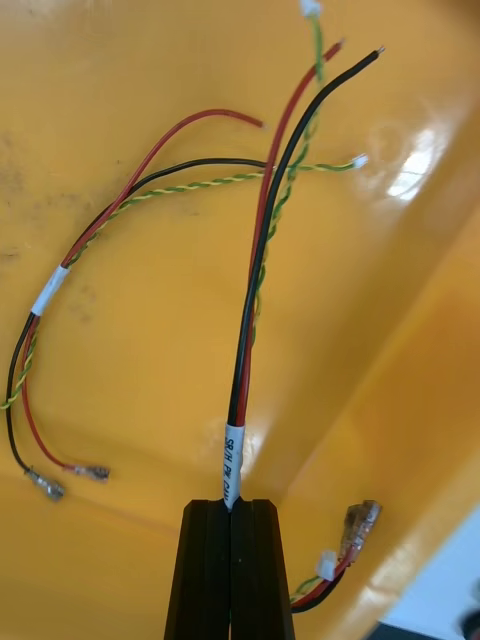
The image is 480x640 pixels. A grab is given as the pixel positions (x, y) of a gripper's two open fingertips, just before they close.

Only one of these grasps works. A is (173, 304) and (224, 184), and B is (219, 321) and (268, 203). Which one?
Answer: B

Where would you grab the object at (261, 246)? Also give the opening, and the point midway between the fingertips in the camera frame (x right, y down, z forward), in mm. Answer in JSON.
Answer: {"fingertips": [[210, 244], [294, 269]], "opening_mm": 34, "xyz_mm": [8, -24, 151]}

